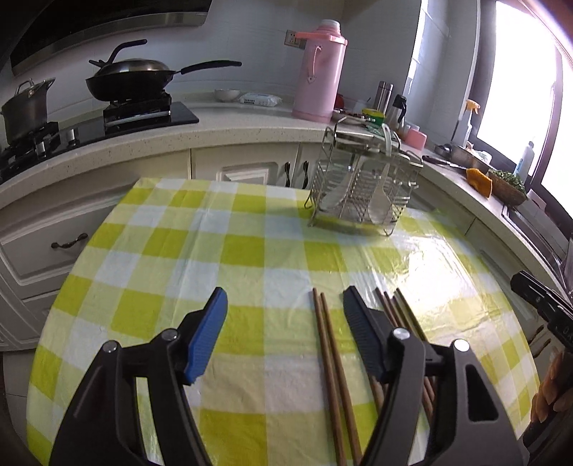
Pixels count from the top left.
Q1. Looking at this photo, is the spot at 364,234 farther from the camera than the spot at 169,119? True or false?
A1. false

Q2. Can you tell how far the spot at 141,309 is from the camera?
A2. 19.3 centimeters

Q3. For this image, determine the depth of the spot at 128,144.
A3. 32.1 centimeters

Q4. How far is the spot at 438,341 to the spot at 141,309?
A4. 36.5 centimeters

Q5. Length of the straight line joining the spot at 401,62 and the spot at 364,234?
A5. 87.1 centimeters

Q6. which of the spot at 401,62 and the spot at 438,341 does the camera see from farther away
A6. the spot at 401,62

